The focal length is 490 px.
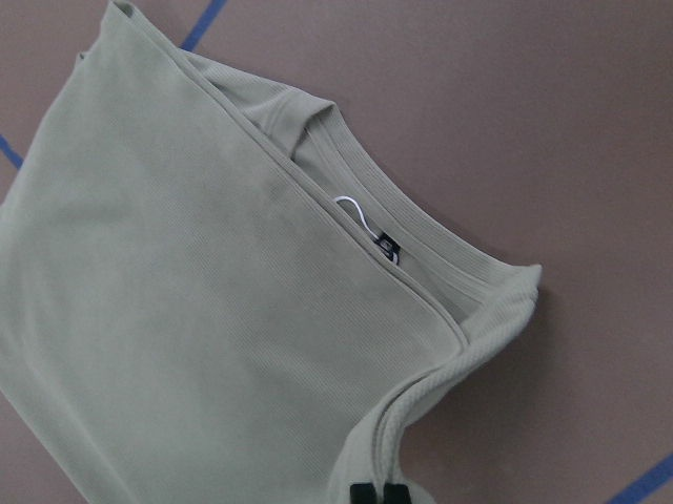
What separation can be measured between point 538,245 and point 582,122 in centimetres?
7.2

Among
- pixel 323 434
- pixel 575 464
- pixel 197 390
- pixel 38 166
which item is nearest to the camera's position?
pixel 575 464

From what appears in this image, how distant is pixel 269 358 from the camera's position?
0.333 meters

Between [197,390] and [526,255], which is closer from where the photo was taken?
[526,255]

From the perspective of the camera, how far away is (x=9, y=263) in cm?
40.3

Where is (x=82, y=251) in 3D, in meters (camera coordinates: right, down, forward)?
(-0.200, 0.001, 0.380)

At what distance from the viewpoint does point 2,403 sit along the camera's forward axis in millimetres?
417

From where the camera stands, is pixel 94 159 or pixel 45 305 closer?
pixel 94 159

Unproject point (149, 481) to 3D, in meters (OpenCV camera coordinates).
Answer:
(-0.143, 0.177, 0.370)

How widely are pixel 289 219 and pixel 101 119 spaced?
0.562 feet

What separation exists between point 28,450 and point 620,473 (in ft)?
1.459

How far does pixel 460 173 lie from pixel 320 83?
0.356ft

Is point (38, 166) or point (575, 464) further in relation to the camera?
point (38, 166)

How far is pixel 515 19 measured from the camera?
279mm

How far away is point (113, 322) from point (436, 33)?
31.0cm

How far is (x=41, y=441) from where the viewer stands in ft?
1.327

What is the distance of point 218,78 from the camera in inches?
13.32

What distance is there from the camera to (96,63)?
14.37 inches

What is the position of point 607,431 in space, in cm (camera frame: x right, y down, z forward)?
(15.2, 10.2, 27.3)

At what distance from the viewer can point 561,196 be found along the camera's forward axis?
276mm

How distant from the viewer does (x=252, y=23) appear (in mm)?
329

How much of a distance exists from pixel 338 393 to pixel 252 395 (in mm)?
63

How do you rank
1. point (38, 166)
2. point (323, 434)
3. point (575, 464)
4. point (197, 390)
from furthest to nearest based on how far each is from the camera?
1. point (38, 166)
2. point (197, 390)
3. point (323, 434)
4. point (575, 464)
